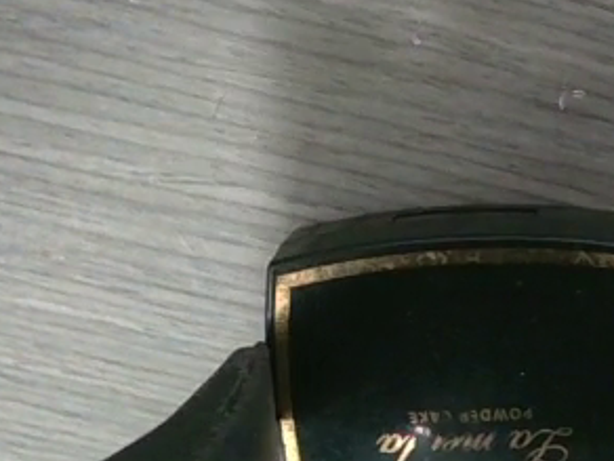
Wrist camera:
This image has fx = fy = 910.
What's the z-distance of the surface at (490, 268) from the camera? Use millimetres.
Somewhere near 131 millimetres.
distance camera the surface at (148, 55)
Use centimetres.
The surface at (148, 55) sits about 15.8 centimetres away.
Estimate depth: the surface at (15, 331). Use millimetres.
Somewhere near 179 millimetres.
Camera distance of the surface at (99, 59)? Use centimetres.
Somewhere near 16.0 centimetres.
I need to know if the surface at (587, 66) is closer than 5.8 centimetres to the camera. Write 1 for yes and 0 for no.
0
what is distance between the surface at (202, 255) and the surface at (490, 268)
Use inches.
Close to 2.2 inches.
